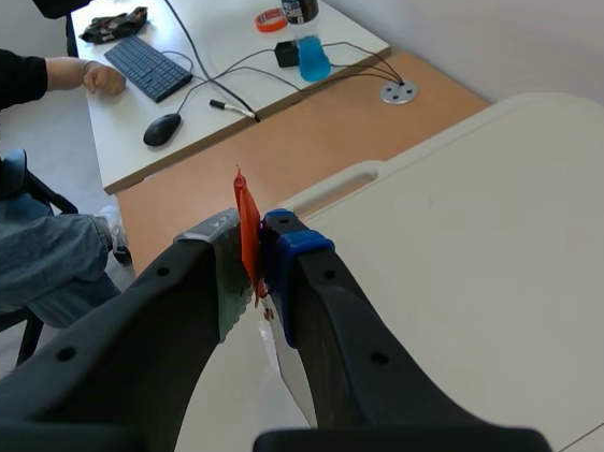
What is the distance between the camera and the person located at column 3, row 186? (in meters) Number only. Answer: 1.09
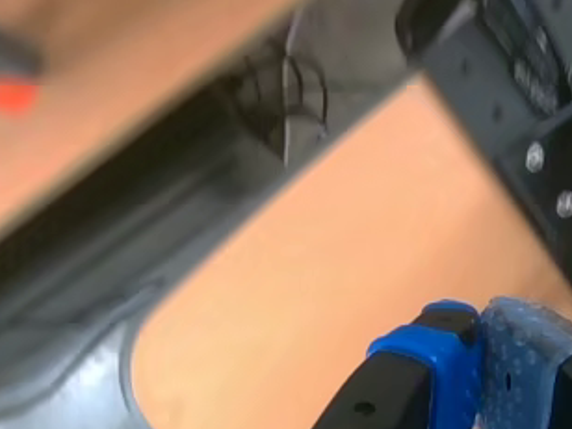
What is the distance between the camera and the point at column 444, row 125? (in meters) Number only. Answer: 0.40
